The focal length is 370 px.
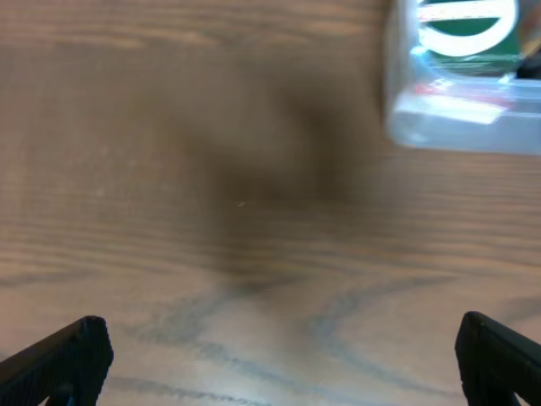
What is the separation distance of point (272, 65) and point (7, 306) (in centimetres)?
26.3

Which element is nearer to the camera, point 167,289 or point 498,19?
point 498,19

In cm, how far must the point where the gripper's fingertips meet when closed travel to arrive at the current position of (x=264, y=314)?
15.6

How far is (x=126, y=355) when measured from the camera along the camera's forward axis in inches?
9.66

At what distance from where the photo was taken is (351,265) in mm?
249

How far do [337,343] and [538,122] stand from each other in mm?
179

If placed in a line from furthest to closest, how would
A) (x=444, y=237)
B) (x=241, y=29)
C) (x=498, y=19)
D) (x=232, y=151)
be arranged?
(x=241, y=29) → (x=232, y=151) → (x=444, y=237) → (x=498, y=19)

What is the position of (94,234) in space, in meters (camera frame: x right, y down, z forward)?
(-0.128, 0.023, 0.267)

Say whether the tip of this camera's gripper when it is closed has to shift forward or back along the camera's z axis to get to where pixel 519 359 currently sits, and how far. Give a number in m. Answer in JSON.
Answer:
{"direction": "back", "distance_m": 0.025}

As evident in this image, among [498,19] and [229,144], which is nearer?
[498,19]

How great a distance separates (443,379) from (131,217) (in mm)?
238

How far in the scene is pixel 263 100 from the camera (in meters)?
0.282

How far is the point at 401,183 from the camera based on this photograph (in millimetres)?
260

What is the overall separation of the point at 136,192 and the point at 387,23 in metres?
0.235

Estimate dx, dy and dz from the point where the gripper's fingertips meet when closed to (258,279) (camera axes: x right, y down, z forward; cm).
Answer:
(-0.8, 1.8, 15.6)

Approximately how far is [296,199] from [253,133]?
6.1 centimetres

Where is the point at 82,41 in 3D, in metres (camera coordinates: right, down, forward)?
(-0.157, -0.135, 0.306)

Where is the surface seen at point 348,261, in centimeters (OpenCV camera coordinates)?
(5.4, 4.0, 25.0)

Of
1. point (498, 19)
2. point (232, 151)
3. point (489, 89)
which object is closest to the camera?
point (489, 89)

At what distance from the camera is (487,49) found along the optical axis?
20.6 cm

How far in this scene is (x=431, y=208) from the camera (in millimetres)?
255

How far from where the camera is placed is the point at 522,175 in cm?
25.5

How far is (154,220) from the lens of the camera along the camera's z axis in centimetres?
26.6

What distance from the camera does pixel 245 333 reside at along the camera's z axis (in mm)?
244

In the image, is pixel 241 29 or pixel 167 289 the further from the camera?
pixel 241 29

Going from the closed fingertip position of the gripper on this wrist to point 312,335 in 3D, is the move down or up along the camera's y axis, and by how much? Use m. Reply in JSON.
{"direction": "down", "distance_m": 0.054}

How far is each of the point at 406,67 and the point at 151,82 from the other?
19.3 centimetres
